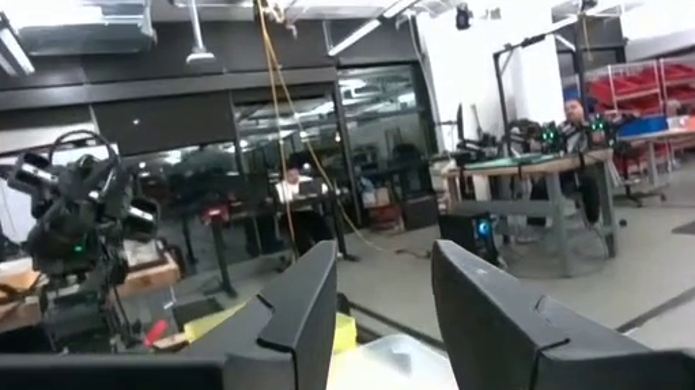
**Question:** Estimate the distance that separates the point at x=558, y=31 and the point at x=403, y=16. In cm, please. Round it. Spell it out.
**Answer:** One hundred ninety-four centimetres

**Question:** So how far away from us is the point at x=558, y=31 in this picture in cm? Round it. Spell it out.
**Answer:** Five hundred thirty-eight centimetres

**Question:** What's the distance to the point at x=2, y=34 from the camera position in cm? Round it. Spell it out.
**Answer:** Three hundred sixty-one centimetres

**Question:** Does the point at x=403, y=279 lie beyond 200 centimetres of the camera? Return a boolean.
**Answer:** True

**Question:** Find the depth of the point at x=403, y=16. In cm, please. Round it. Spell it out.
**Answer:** Five hundred eighty-six centimetres

